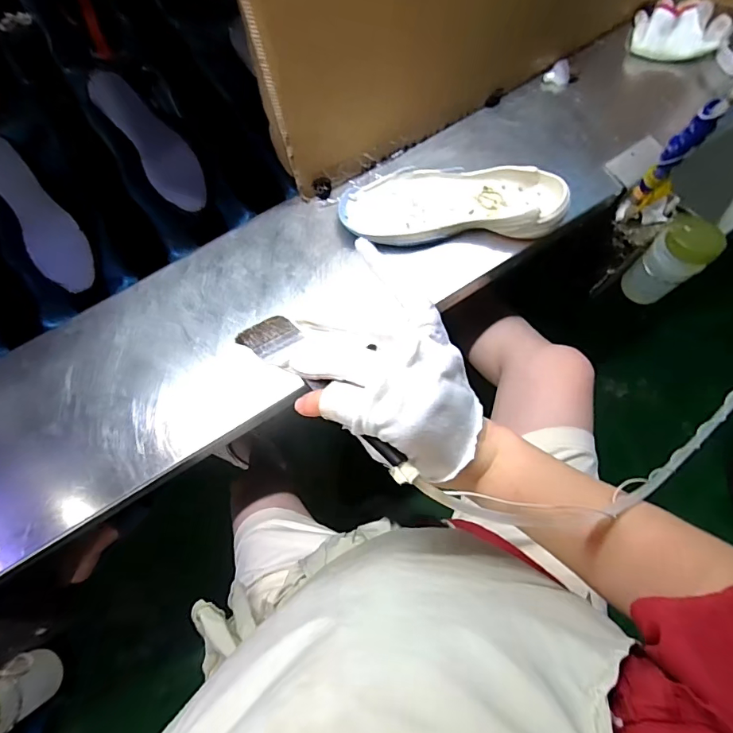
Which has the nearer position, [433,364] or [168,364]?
[433,364]

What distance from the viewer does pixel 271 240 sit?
604 mm

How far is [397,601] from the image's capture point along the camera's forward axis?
0.229 metres

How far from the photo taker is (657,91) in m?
0.726

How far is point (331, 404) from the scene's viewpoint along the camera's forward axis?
0.866 ft

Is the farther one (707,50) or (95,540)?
(95,540)

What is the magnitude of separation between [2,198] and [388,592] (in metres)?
0.727

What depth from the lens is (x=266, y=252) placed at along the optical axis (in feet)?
1.959

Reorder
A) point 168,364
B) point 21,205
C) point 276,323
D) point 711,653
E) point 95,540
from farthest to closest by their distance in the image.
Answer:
1. point 95,540
2. point 21,205
3. point 168,364
4. point 276,323
5. point 711,653

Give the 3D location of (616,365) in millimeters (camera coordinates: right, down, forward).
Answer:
(750, -4, 1350)

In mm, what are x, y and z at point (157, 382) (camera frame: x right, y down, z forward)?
(-252, 20, 542)

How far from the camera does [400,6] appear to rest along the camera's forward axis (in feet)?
1.557

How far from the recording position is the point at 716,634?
9.14 inches

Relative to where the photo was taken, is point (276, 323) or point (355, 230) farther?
point (355, 230)

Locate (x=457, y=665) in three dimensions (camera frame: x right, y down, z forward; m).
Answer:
(0.037, 0.120, 0.181)

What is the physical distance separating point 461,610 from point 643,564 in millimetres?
139

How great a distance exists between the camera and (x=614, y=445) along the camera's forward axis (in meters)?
1.362

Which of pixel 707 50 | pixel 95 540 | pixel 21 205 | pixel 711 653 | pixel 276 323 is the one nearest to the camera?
pixel 711 653

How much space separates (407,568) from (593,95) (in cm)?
74.0

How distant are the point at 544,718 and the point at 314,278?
506 mm

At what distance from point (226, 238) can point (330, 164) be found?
166 millimetres

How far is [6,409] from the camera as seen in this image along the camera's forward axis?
21.95 inches

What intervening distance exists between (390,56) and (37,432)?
2.026 feet
